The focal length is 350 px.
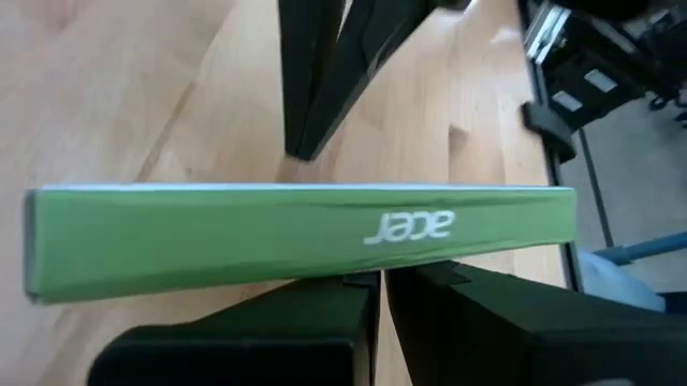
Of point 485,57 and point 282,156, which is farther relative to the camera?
point 485,57

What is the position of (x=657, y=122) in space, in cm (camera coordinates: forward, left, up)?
(303.8, -274.9, 65.4)

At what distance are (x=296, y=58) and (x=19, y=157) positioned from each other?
96 mm

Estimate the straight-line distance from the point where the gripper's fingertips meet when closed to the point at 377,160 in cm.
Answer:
8.2

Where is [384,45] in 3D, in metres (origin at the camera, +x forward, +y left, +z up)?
(0.102, -0.011, 0.045)

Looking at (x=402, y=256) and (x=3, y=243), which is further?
(x=3, y=243)

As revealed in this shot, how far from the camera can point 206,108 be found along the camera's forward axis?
149 mm

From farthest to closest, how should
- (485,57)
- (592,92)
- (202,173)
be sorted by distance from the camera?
1. (592,92)
2. (485,57)
3. (202,173)

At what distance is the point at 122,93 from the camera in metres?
0.135

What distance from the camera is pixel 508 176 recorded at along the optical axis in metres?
0.230

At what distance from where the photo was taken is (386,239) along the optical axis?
67 millimetres

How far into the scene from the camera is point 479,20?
31.0 cm

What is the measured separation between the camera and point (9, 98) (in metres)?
0.117

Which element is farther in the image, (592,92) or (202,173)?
(592,92)

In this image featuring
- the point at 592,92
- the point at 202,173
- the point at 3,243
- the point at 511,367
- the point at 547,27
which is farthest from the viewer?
the point at 592,92

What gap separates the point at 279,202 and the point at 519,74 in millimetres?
312

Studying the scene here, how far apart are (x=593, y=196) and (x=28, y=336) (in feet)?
8.025

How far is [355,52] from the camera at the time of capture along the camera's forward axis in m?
0.100

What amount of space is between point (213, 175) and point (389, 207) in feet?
0.313

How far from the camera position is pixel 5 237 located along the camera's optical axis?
0.101 metres

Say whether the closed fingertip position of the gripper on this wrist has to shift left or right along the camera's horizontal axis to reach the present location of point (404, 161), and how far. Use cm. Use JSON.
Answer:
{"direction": "right", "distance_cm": 2.1}

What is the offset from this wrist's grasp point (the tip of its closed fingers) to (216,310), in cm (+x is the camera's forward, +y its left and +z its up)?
(0.9, 5.5, -2.0)

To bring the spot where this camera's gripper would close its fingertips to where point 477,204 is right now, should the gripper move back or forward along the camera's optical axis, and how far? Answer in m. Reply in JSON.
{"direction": "back", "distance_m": 0.032}

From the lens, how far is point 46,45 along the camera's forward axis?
0.424 feet

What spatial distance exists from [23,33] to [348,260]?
0.505ft

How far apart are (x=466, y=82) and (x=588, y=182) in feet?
7.416

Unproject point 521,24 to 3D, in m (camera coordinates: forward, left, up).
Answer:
(0.351, -0.178, 0.176)
